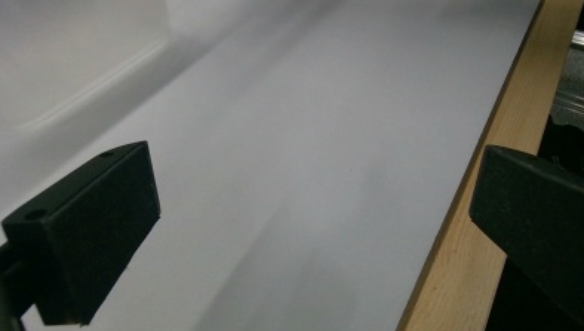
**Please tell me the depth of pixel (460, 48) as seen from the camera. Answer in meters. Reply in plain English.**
Relative to the camera, pixel (460, 48) sits at a depth of 0.224 meters.

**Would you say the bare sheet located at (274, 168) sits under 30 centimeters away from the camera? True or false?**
True

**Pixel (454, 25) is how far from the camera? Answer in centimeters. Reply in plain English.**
From the lens, pixel (454, 25) is about 23.9 centimeters away.

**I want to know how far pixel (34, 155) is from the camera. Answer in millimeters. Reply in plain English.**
From where the picture was taken, pixel (34, 155) is about 176 millimeters away.

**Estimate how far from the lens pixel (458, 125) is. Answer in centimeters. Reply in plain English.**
In camera coordinates, pixel (458, 125) has a depth of 18.3 centimeters.

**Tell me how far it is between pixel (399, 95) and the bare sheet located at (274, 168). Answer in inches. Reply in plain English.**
From pixel (399, 95) to the bare sheet located at (274, 168) it is 3.6 inches.

